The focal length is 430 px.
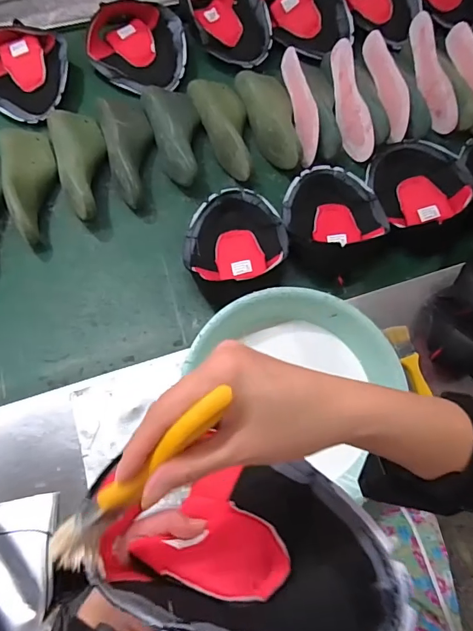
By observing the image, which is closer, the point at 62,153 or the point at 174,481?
the point at 174,481

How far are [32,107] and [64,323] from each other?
469mm

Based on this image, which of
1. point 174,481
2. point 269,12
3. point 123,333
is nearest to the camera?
point 174,481

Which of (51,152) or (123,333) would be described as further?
(51,152)

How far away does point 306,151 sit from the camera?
2.791 feet

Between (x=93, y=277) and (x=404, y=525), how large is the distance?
2.079ft

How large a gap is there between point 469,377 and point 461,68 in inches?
25.21

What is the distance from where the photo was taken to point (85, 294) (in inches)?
30.32

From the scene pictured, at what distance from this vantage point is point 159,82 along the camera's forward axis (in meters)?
0.90

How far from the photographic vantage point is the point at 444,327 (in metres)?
0.69

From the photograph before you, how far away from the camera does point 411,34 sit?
35.55 inches

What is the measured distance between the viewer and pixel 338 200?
82.4 cm

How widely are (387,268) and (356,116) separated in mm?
308

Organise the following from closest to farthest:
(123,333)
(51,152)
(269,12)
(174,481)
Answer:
(174,481) < (123,333) < (51,152) < (269,12)

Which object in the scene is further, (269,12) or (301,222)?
(269,12)

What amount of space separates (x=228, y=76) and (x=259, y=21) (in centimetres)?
13.9

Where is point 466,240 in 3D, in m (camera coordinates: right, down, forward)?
(0.429, -0.140, 0.805)

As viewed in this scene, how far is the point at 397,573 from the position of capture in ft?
0.89

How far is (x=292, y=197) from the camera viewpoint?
815 millimetres

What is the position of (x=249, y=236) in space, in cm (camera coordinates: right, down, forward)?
(2.4, -14.4, 79.0)

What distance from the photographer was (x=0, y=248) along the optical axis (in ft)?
2.62

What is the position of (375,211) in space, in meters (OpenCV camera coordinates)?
(0.256, -0.191, 0.791)

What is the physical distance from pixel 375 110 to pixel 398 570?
805mm
